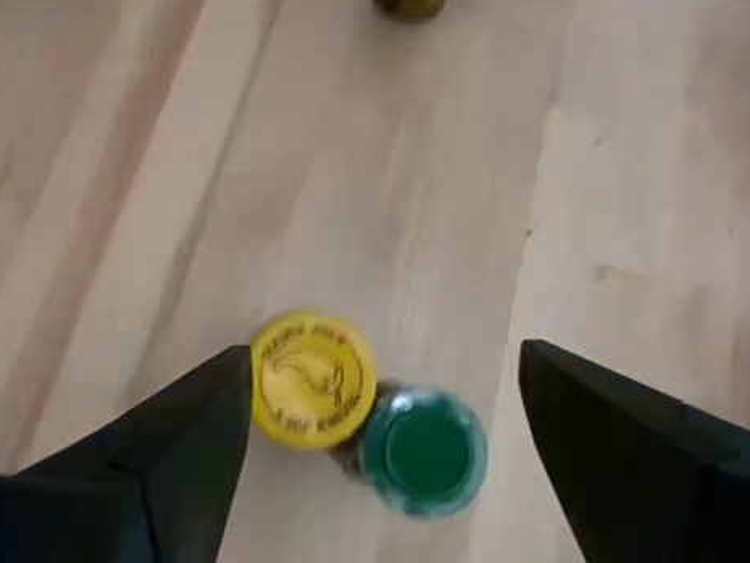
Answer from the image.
Prompt: How much jaw opening does the green-lidded jar at (x=423, y=450) require?
(A) 7 cm
(B) 5 cm
Response: (B) 5 cm

